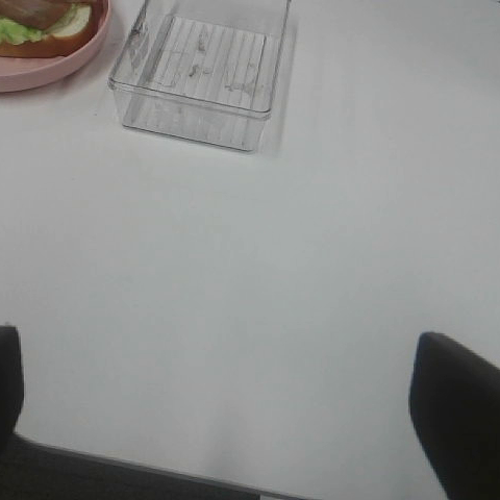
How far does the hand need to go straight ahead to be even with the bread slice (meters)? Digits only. 0.402
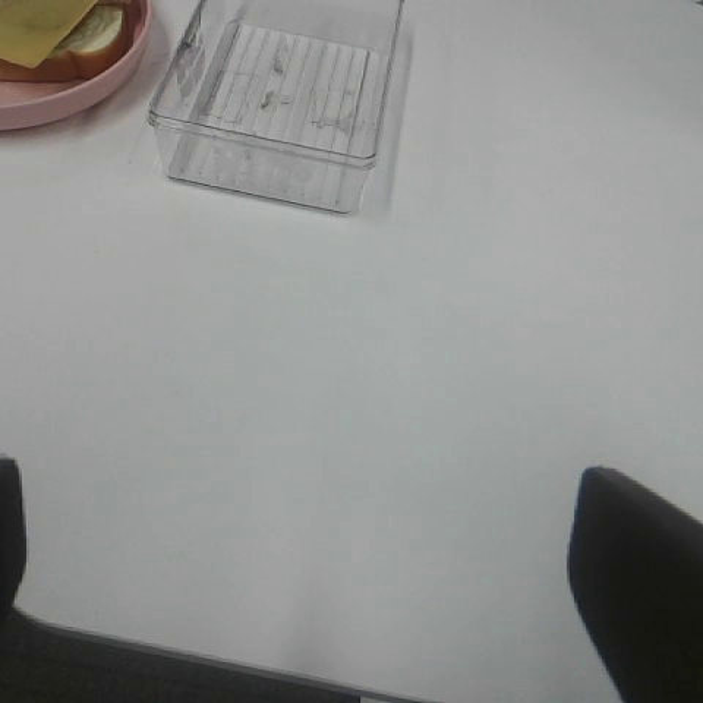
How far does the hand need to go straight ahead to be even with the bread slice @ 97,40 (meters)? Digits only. 0.415
